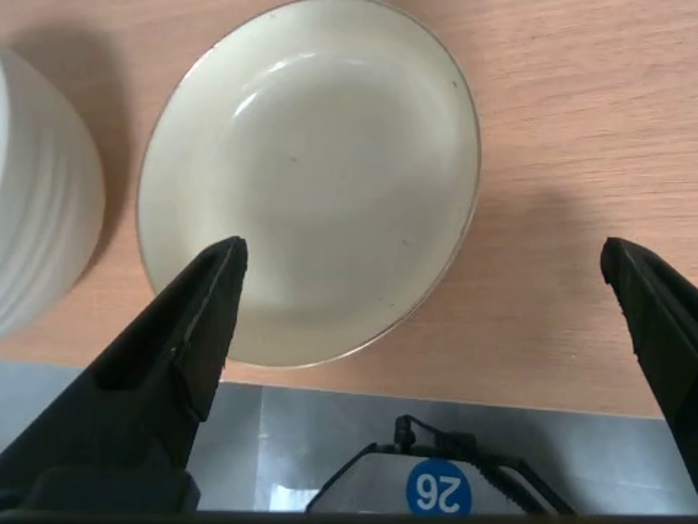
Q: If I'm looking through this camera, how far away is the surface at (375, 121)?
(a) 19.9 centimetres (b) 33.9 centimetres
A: a
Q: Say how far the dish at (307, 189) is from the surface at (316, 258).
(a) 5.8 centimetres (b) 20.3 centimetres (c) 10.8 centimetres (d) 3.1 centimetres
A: d
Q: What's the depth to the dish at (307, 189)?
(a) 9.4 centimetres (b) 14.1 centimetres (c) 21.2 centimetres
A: c
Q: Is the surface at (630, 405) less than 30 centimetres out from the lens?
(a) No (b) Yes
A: b
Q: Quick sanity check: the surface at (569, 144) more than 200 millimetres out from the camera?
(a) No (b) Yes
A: a
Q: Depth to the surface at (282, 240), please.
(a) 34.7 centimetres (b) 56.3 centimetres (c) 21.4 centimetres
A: c
